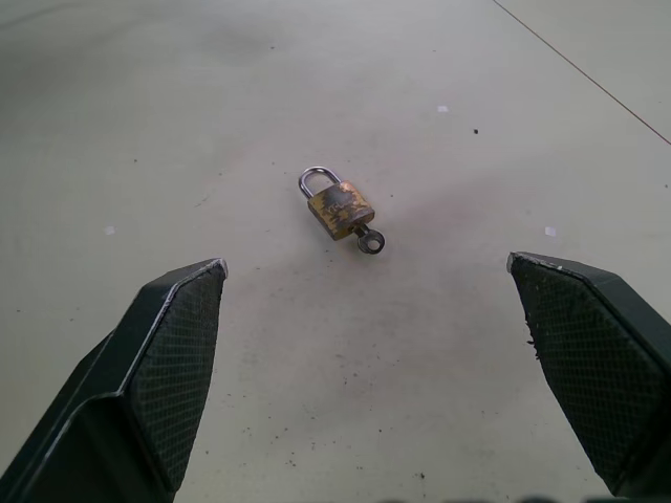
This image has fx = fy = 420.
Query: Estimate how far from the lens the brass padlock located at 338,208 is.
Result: 19.2 cm
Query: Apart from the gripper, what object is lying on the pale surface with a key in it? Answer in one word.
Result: Padlock
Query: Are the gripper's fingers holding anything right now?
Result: No, they're empty.
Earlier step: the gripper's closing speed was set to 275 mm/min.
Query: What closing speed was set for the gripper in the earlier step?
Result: 275 mm/min
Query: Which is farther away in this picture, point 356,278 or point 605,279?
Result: Point 356,278
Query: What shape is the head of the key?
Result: Round, with a hole
